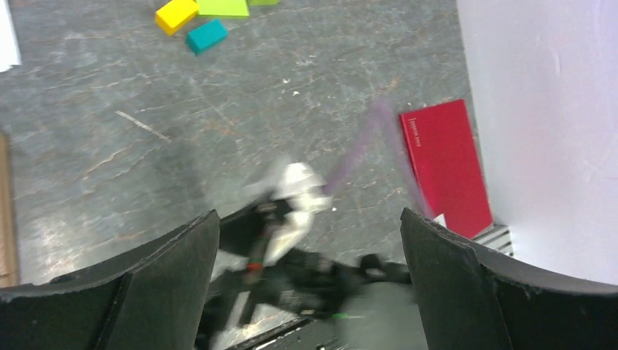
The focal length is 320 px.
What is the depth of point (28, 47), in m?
0.344
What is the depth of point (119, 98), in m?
0.386
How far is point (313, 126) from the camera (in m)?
0.530
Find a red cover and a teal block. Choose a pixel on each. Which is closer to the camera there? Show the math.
Red cover: pixel (436, 125), depth ≈ 68.9 cm
Teal block: pixel (209, 34), depth ≈ 42.4 cm
Depths: 42.4 < 68.9
Closer: teal block
